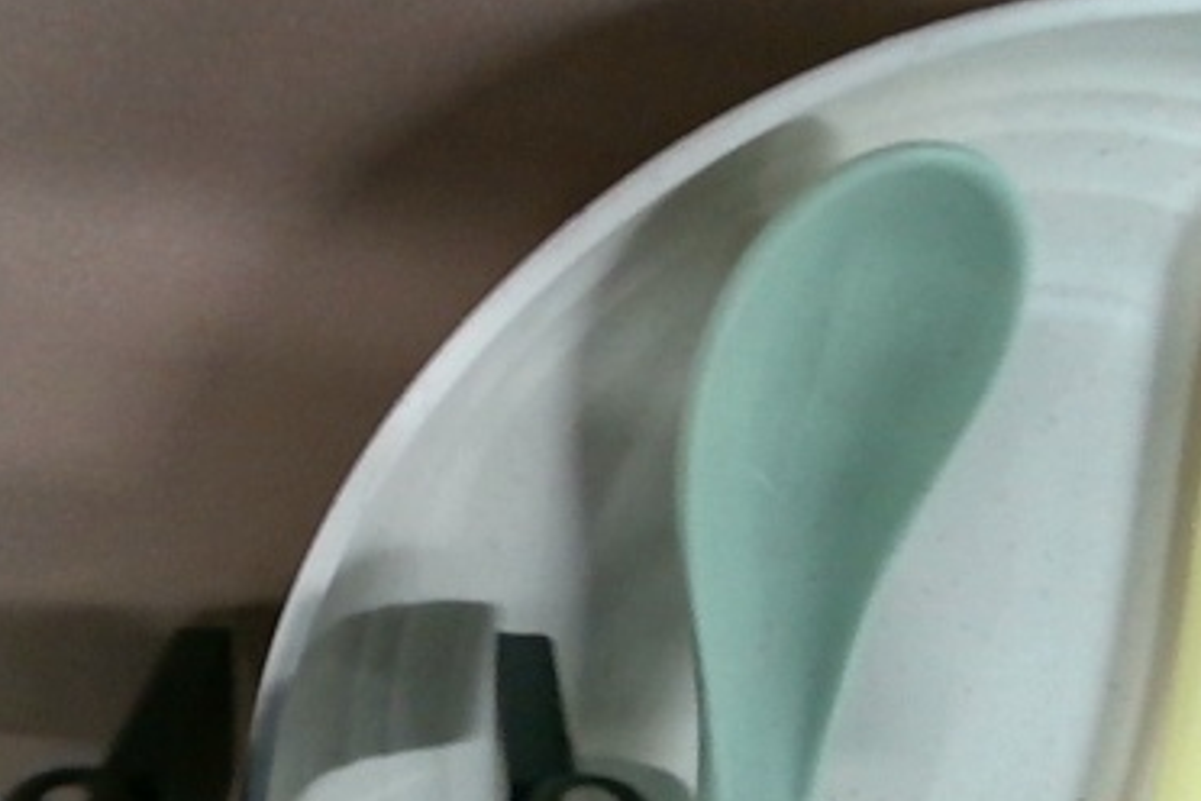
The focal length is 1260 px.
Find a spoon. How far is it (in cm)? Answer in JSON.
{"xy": [863, 314], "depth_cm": 14.1}
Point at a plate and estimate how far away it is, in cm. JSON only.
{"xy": [505, 505], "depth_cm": 15.1}
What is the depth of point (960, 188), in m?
0.137
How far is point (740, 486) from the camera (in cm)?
14.4
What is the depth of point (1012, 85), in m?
0.141
